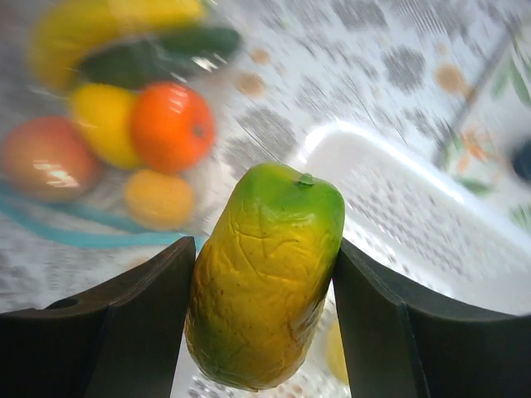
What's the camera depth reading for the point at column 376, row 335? 8.7 cm
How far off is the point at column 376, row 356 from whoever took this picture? 8.7 cm
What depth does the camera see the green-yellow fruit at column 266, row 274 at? 11.5 cm
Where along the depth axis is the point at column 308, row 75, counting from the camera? 37.8 cm
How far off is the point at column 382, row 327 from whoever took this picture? 8.3 cm
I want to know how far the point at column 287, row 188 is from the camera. 12.3 cm
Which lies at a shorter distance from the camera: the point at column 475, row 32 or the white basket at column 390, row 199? The white basket at column 390, row 199
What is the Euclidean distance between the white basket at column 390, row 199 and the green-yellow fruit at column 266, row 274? 21.5 cm
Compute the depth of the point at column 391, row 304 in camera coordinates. 7.7 cm
